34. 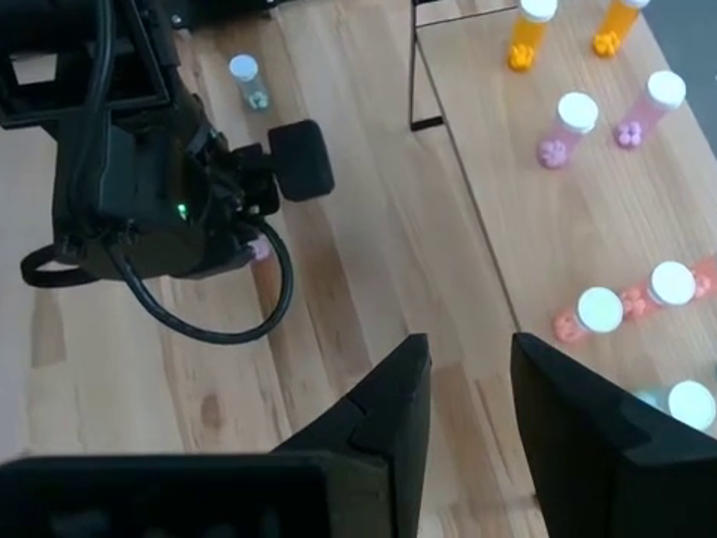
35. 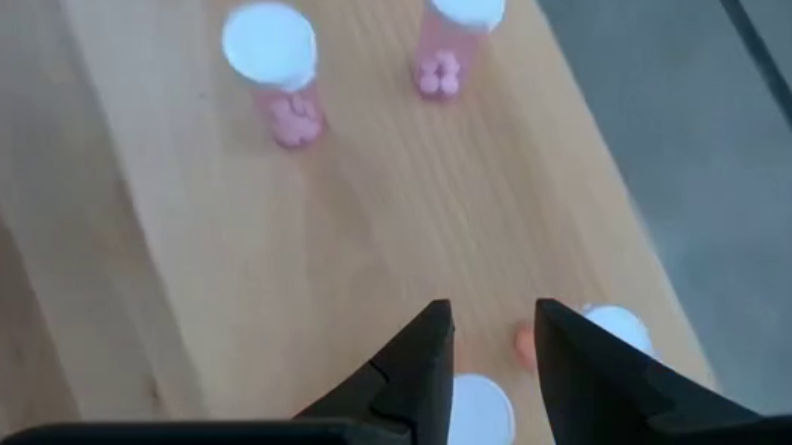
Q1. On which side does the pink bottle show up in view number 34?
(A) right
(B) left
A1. A

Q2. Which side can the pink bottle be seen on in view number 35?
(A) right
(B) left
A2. B

